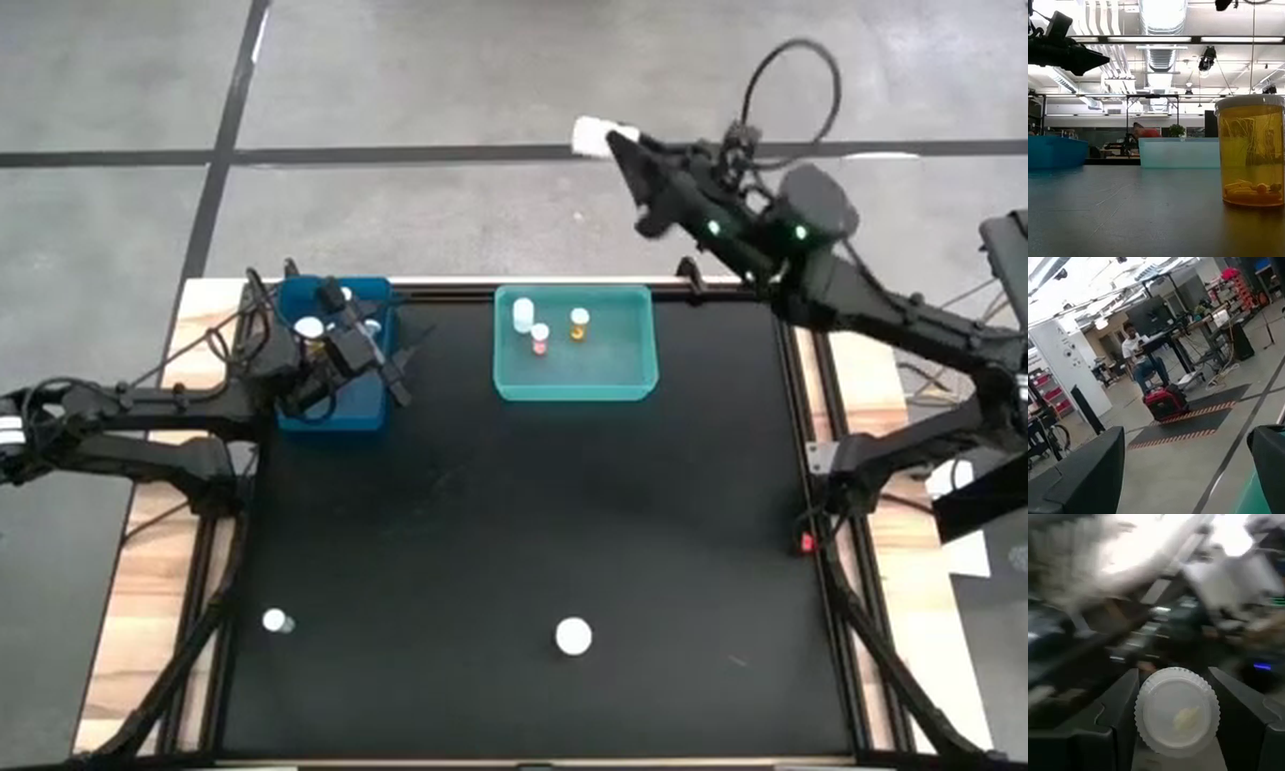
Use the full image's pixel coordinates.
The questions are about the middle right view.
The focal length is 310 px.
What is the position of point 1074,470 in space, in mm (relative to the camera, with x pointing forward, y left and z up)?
(72, 19, -19)

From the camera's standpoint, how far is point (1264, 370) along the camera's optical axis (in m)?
3.526

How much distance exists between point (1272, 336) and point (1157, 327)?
1.678m

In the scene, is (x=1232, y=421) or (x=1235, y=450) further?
(x=1232, y=421)

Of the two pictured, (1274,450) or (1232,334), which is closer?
(1274,450)

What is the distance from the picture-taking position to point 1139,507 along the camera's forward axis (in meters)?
2.319

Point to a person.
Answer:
[1138,354]

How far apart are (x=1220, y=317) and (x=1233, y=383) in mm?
1150

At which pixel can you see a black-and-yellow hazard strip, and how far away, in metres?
(1179,418), 3.611 metres

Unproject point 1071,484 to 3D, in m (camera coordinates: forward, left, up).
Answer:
(0.065, 0.018, -0.021)

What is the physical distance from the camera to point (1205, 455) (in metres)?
2.482

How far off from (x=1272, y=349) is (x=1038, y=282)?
11.231 feet

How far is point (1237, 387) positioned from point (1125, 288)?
8.223ft

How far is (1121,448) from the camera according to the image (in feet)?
0.316

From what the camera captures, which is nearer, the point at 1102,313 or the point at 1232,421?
the point at 1232,421

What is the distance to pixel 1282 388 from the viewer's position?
9.213 feet

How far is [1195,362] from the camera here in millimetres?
4614

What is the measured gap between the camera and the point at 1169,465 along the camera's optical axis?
2694 millimetres

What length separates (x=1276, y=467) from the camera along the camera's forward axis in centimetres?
8.8
